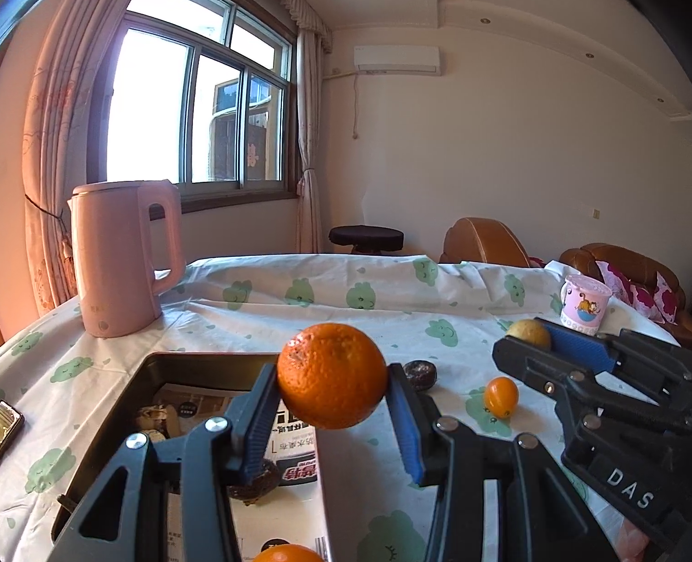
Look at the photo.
what is distance of the rectangular pink metal tin located at x=111, y=426 to the camera
A) 251 mm B) 1089 mm C) 121 mm D) 523 mm
Answer:
C) 121 mm
Depth of the spot at pixel x=510, y=197 from the viewer?
A) 2165 mm B) 4304 mm
Answer:
A) 2165 mm
From the camera's point of view, which is nearer: the spot at pixel x=385, y=92 or the spot at pixel x=542, y=466?
A) the spot at pixel x=385, y=92 B) the spot at pixel x=542, y=466
Answer:
B) the spot at pixel x=542, y=466
In terms of depth, which comes first from the camera: the spot at pixel x=170, y=104 or the spot at pixel x=495, y=283?
A) the spot at pixel x=495, y=283 B) the spot at pixel x=170, y=104
Answer:
A) the spot at pixel x=495, y=283
Which of the spot at pixel x=161, y=449 and the spot at pixel x=261, y=87 is at the greater distance from the camera?
A) the spot at pixel x=261, y=87 B) the spot at pixel x=161, y=449
Answer:
A) the spot at pixel x=261, y=87
